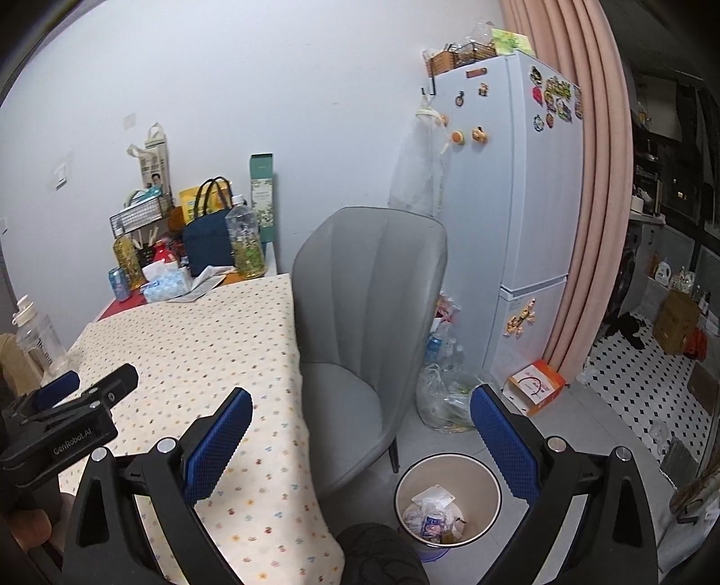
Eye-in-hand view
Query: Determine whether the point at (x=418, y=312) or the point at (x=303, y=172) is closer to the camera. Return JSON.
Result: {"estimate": "point at (x=418, y=312)"}
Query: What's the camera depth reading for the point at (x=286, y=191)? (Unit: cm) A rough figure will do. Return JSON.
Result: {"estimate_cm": 104}
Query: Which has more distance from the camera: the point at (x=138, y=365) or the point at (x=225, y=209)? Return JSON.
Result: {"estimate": "point at (x=225, y=209)"}
